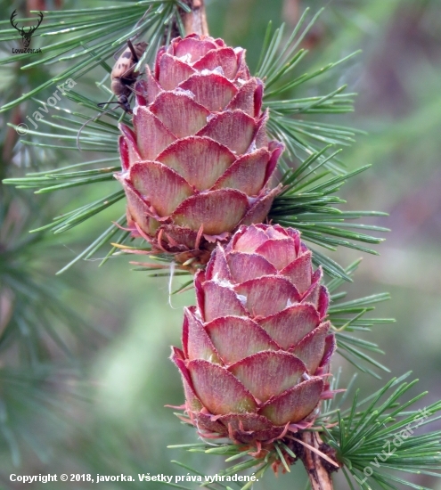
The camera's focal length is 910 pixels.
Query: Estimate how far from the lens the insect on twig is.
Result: Approximately 127mm
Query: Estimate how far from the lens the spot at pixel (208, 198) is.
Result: Approximately 117mm
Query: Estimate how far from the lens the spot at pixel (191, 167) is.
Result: Approximately 117mm
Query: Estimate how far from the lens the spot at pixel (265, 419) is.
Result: Approximately 111mm
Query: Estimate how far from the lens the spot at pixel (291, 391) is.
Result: Approximately 111mm
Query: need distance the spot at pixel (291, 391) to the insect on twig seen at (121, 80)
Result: Approximately 49mm
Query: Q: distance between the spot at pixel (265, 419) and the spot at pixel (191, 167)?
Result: Approximately 33mm
